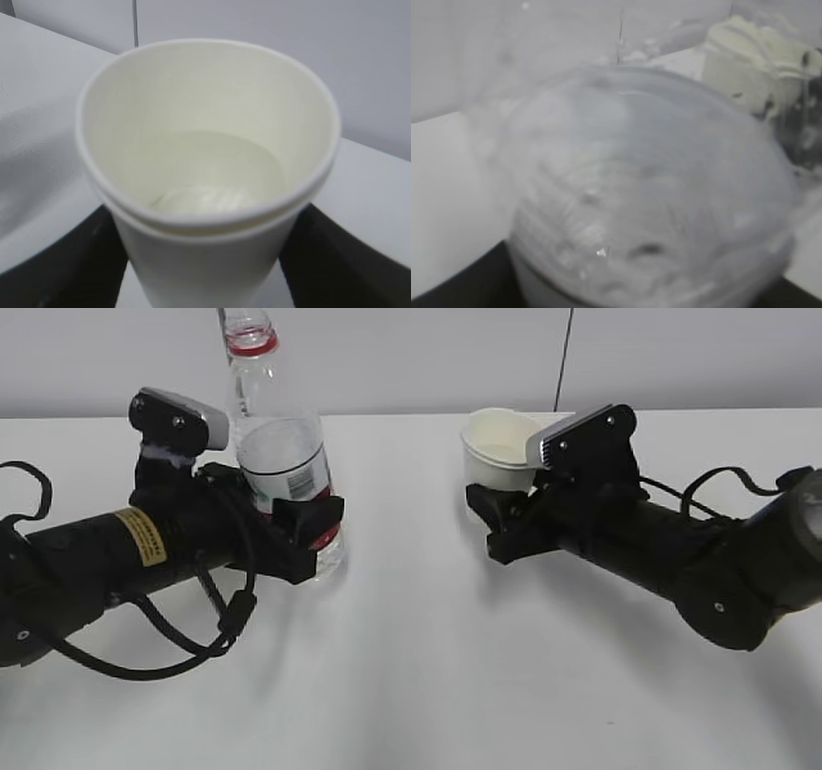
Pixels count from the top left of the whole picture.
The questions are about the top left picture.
- Nearer to camera: the cup seen at (206, 257), or the spot at pixel (302, 237)?
- The cup seen at (206, 257)
- What depth would a depth sensor at the camera report for the spot at pixel (163, 60)?
- 0.108 meters
- What is the direct line distance between the spot at pixel (48, 112) and the cup seen at (206, 257)?
- 0.313 meters
